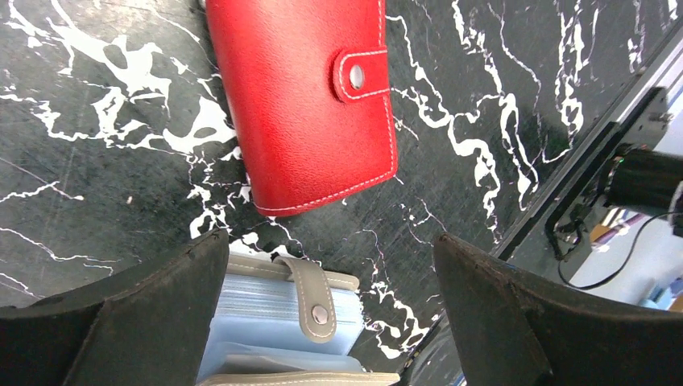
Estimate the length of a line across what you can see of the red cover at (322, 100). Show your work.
Real size ~ 6.9 cm
Edges: (229, 109), (388, 95)
Size in the image = sqrt((388 - 229)**2 + (109 - 95)**2) = 160 px
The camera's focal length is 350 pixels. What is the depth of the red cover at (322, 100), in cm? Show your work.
Distance = focal length * real size / size in the image = 350 * 6.9 / 160 = 15.1 cm
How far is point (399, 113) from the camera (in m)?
0.207
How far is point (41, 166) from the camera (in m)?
0.131
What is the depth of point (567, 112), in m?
0.295
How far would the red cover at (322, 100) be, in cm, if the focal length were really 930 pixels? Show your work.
Distance = focal length * real size / size in the image = 930 * 6.9 / 160 = 40.1 cm
